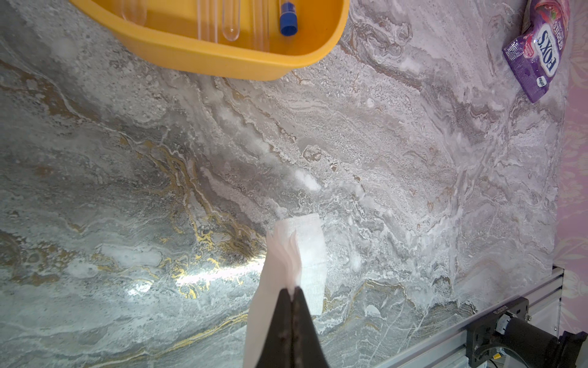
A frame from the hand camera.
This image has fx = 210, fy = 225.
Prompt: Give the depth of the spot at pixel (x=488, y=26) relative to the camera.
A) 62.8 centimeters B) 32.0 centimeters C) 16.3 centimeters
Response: B) 32.0 centimeters

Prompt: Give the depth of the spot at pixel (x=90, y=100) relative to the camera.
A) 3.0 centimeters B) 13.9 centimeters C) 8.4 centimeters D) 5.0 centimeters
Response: B) 13.9 centimeters

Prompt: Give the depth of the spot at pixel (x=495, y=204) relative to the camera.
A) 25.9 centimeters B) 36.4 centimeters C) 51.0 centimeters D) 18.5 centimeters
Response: B) 36.4 centimeters

